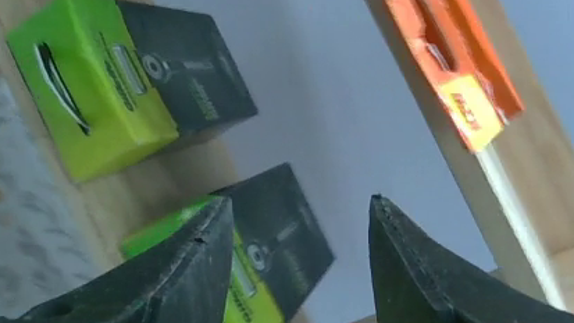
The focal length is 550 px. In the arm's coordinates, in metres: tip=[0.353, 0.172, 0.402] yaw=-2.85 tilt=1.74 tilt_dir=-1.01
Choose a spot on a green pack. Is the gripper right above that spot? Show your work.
Green pack: pixel (129, 80)
Spot straight below the gripper: below the picture
Gap right in the picture ≈ -0.014 m
Gap up in the picture ≈ 0.183 m
Picture right, in the arm's axes = (cos(yaw), sin(yaw)) = (cos(-2.85), sin(-2.85)) = (-0.958, -0.287)
Picture up, in the arm's axes = (-sin(yaw), cos(yaw)) = (0.287, -0.958)
Move = gap right * picture right + gap up * picture up = -0.014 * (-0.958, -0.287) + 0.183 * (0.287, -0.958) = (0.066, -0.171) m
Goal = tip + move = (0.353, 0.172) + (0.066, -0.171) = (0.419, 0.001) m
Distance to move = sqrt(0.066^2 + (-0.171)^2) = 0.183 m
Lined up (within 0.02 m)? 0.183 >= 0.02, so no
